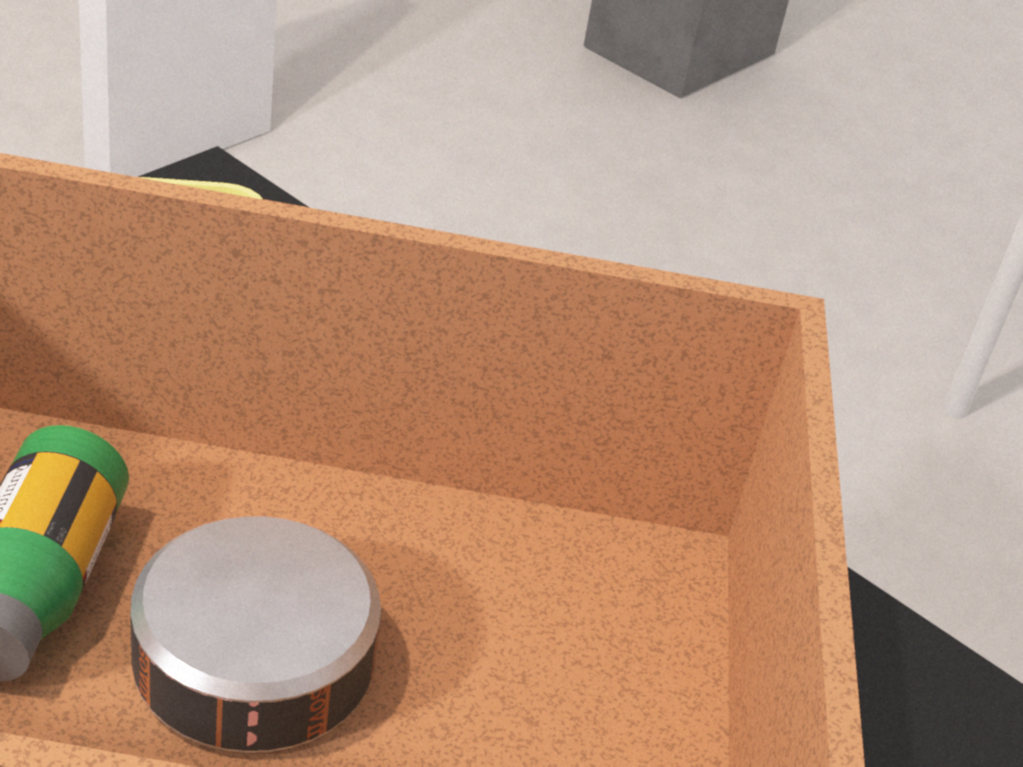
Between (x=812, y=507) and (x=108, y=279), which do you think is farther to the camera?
(x=108, y=279)

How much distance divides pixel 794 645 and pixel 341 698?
0.15 meters

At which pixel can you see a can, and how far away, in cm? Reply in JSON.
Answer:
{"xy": [254, 633], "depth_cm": 52.6}

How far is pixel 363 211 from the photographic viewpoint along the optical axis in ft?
6.59

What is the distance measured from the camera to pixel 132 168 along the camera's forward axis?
1.96 meters

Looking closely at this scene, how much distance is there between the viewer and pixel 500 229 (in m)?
2.02

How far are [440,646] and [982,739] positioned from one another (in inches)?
8.05

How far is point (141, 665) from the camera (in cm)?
52.6

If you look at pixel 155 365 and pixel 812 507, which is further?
pixel 155 365

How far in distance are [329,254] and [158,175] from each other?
0.827 ft

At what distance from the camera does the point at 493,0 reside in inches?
99.69

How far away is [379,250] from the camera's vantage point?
1.895 ft

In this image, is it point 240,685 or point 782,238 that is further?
point 782,238

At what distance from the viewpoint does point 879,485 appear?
1732 millimetres

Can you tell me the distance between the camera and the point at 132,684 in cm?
54.7

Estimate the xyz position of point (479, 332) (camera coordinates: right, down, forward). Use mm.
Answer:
(-12, -19, 596)

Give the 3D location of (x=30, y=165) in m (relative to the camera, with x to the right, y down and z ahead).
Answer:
(-0.176, -0.080, 0.576)

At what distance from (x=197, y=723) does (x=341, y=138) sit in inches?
66.24
